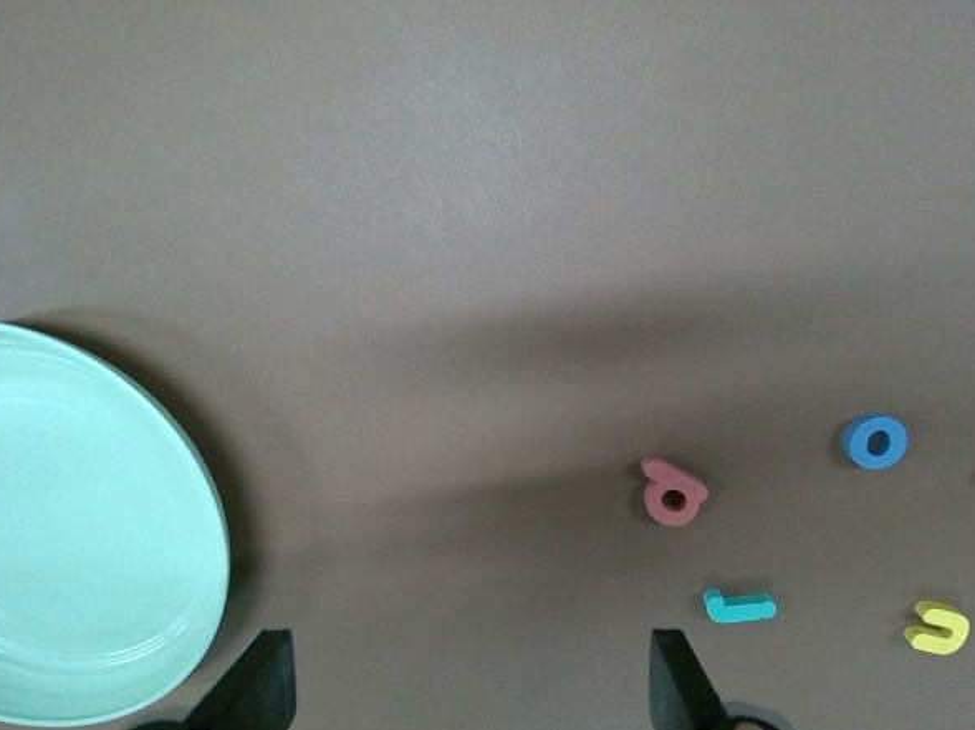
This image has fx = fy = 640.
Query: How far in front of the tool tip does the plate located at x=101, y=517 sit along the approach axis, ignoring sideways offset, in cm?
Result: 13.7 cm or so.
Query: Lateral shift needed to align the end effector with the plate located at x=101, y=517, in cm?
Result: That's 18.5 cm to the left.
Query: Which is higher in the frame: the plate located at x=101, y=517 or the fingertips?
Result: In the frame, the plate located at x=101, y=517 appears higher than the fingertips.
